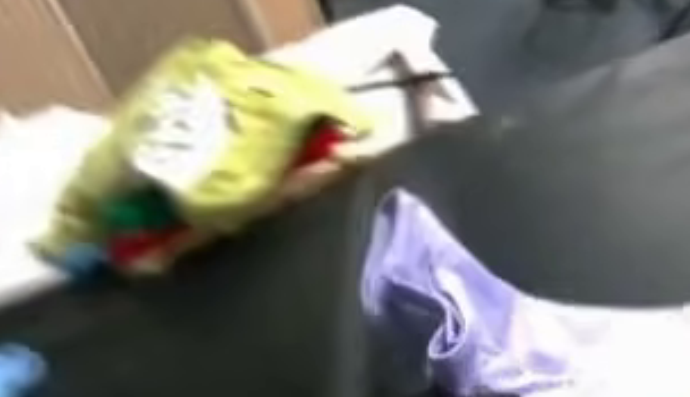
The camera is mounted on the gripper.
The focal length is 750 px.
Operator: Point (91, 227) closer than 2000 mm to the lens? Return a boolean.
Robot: true
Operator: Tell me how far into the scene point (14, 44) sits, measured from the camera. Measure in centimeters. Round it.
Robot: 212 cm
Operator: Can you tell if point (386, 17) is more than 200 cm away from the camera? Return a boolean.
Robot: false
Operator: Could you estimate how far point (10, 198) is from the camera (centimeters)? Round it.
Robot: 95 cm
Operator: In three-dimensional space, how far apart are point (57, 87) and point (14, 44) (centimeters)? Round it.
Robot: 15 cm
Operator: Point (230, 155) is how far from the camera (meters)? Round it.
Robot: 0.63 m
